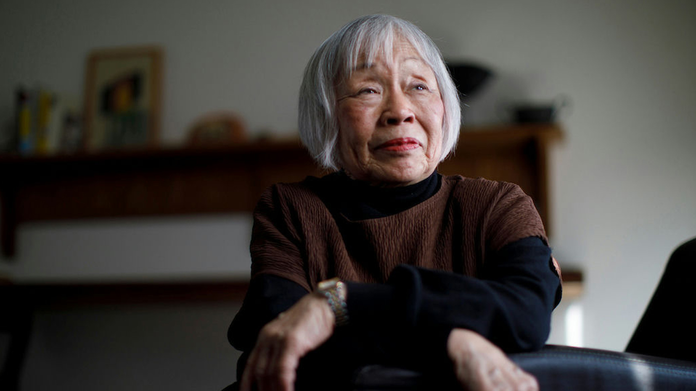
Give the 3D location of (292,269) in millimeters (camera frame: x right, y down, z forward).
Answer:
(-90, 120, 1012)

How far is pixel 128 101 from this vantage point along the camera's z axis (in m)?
3.42

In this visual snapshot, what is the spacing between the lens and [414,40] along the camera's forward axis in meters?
1.12

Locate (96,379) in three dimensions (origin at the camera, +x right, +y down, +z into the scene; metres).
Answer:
(-1.32, 0.97, 3.30)

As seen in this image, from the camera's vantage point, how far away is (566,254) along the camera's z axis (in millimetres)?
2917

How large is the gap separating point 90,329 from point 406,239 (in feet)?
9.16

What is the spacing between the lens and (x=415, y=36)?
113 cm

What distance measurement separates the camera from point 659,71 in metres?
2.91

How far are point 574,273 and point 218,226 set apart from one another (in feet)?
5.76

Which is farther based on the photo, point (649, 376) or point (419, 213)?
point (419, 213)

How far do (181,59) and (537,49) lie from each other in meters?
1.86

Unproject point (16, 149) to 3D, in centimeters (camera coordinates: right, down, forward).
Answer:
(-177, -24, 334)

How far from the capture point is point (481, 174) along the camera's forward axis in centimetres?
301

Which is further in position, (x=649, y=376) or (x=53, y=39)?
(x=53, y=39)

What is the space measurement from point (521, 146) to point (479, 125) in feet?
0.76

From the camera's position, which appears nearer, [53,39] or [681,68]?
[681,68]

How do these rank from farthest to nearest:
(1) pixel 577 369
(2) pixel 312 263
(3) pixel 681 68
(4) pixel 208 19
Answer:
(4) pixel 208 19
(3) pixel 681 68
(2) pixel 312 263
(1) pixel 577 369

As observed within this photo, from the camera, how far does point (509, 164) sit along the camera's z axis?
9.80 feet

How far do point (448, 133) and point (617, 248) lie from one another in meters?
2.01

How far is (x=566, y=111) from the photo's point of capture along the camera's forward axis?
2975mm

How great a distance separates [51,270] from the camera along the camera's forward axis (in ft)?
11.1

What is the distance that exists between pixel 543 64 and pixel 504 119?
32cm

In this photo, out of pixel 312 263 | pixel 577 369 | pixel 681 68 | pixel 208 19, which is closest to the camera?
pixel 577 369
